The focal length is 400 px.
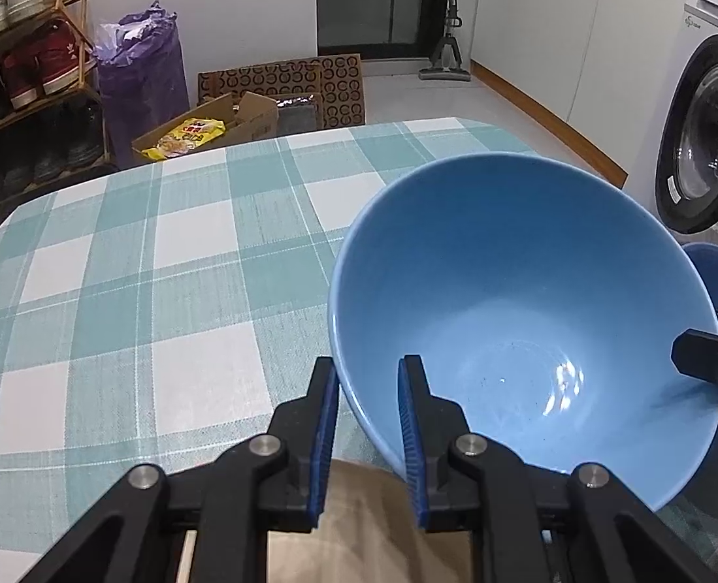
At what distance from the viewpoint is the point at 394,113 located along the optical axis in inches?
58.34

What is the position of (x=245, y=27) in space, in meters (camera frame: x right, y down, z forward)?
(-0.327, -0.737, 0.921)

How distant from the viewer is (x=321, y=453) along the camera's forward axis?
0.08 meters

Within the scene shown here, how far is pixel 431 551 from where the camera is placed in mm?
159

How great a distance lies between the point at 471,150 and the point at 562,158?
112.2 centimetres

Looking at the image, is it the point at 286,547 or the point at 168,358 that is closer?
the point at 286,547

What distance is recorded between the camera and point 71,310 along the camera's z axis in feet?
0.89

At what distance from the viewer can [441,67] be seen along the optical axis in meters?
1.76

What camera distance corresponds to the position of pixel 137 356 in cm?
24.9

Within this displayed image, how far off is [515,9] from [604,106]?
657mm

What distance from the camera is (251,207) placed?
1.178ft

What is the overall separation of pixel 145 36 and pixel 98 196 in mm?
483

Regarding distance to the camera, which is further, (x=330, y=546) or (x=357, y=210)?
(x=357, y=210)

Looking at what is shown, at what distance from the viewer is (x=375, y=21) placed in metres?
1.59

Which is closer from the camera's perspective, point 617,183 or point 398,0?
point 617,183

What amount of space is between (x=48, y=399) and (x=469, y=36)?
7.145ft

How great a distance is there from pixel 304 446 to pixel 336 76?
47.06 inches

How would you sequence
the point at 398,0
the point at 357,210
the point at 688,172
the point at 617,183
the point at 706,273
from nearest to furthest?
the point at 706,273 < the point at 357,210 < the point at 688,172 < the point at 617,183 < the point at 398,0

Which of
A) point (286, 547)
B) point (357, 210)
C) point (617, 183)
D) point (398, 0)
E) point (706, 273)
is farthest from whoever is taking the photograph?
point (398, 0)

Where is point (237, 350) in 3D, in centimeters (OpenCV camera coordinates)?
(-8.1, 4.0, 25.8)

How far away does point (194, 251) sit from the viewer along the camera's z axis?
0.32 metres

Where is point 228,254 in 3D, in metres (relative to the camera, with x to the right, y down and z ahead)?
(-0.107, -0.030, 0.317)

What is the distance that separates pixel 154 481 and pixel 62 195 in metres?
0.47
